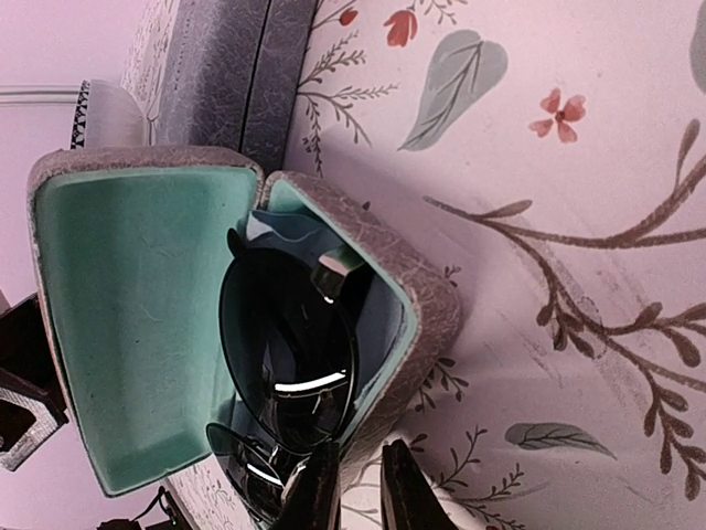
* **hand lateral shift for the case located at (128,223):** 6.2 centimeters to the left
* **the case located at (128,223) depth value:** 8.8 centimeters
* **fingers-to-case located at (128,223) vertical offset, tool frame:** 5.9 centimeters up
